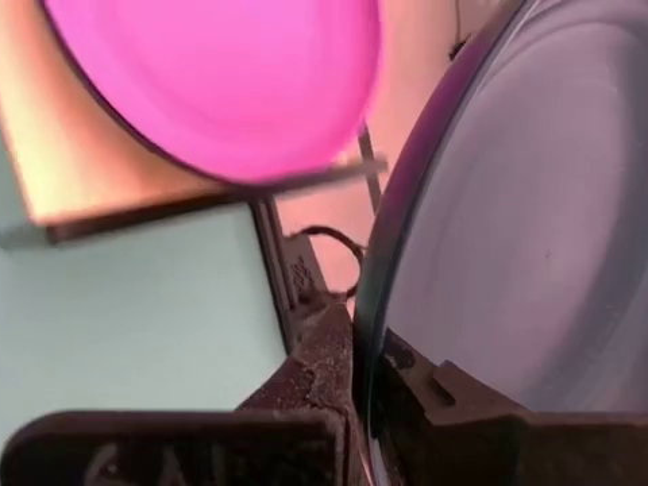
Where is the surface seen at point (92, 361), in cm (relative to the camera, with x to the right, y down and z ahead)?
(-17.9, 9.1, 32.8)

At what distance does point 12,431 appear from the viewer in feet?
0.958

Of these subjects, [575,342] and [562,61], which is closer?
[562,61]

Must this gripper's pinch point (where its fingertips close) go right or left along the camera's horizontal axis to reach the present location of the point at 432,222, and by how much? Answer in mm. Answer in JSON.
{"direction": "right", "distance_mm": 23}

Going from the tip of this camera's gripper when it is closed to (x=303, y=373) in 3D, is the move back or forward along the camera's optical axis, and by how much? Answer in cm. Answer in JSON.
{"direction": "back", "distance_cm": 4.0}

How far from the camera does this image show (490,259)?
0.136m

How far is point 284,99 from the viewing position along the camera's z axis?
259 millimetres

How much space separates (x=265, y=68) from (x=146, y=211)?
10.8 cm

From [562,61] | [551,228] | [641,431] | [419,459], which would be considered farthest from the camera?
[551,228]

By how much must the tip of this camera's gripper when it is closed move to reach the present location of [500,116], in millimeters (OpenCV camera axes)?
(40, -52, 7)

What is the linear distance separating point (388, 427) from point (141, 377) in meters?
0.330

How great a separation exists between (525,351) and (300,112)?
17.9 centimetres

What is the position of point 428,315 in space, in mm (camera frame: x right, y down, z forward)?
(30, 21, 127)

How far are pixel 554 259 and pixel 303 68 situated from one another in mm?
186

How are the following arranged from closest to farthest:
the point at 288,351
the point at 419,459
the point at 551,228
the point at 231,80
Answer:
the point at 419,459 < the point at 551,228 < the point at 231,80 < the point at 288,351

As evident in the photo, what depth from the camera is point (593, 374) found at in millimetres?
177

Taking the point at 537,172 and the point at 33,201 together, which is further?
the point at 33,201

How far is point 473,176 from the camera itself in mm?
120

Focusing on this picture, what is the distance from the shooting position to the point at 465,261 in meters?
0.130

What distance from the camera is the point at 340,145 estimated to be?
27.1 cm

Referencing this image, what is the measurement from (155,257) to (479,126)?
31.4cm

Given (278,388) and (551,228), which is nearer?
(278,388)

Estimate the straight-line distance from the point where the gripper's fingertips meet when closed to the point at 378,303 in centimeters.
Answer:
2.7

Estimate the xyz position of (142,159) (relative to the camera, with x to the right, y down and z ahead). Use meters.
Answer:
(-0.094, -0.043, 0.221)

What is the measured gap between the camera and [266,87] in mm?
252

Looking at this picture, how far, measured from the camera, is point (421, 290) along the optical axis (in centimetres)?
12.2

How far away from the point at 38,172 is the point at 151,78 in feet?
0.222
